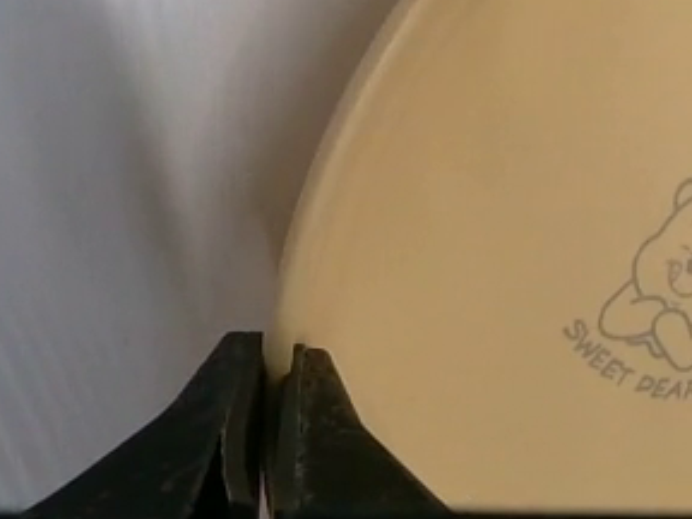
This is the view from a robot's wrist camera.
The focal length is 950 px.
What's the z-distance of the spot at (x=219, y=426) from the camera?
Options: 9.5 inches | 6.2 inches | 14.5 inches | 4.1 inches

4.1 inches

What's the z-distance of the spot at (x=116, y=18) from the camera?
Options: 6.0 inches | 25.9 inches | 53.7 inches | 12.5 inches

6.0 inches

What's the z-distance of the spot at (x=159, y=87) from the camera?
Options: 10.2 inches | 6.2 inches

6.2 inches

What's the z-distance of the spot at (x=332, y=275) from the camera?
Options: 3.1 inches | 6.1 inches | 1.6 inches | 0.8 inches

6.1 inches

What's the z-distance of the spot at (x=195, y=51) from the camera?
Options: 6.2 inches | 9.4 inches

6.2 inches

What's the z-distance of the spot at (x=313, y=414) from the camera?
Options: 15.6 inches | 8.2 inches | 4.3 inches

4.3 inches

